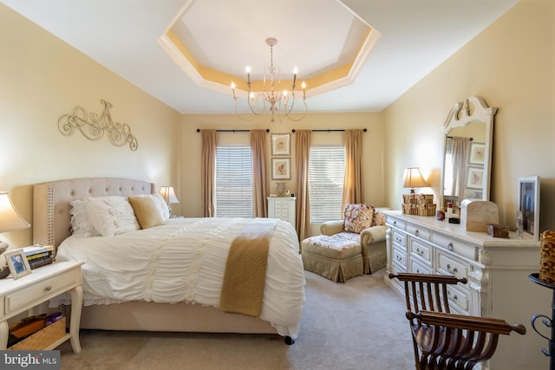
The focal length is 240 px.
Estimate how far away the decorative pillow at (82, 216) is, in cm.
235.3
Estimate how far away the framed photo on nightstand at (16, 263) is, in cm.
166.4
